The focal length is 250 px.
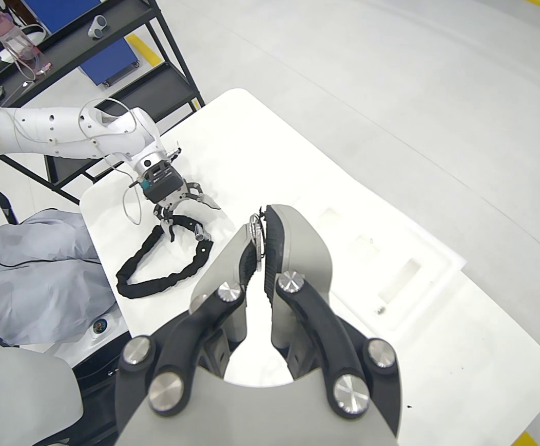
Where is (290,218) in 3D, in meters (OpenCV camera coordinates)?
(0.008, -0.002, 0.108)

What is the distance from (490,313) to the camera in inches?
16.37

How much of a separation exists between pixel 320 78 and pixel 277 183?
4.213ft

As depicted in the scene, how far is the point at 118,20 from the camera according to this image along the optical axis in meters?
0.867

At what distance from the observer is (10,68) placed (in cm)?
89.6

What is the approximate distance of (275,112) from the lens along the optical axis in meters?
1.472

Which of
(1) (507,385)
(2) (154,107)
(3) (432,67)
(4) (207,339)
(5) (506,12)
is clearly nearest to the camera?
(4) (207,339)

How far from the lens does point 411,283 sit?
43.0 cm

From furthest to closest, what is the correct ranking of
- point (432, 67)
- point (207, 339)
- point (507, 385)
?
point (432, 67), point (507, 385), point (207, 339)

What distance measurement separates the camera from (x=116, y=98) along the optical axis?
1.230 metres

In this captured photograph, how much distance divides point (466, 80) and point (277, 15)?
147.8 cm

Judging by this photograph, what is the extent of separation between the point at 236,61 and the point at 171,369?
2070 millimetres

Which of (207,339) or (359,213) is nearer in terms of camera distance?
(207,339)

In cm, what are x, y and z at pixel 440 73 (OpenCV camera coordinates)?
(102.2, -89.8, 140.7)

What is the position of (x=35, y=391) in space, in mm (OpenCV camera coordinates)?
(-418, 301, 395)

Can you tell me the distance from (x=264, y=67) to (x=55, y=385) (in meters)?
1.885

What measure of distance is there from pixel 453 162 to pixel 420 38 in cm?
101.6

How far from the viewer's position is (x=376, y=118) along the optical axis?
1.343 m

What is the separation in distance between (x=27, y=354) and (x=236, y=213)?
50.0 cm

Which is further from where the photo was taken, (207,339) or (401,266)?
(401,266)

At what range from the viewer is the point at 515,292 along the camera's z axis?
2.978 ft

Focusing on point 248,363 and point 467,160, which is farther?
point 467,160

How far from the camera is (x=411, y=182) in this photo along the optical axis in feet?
3.804
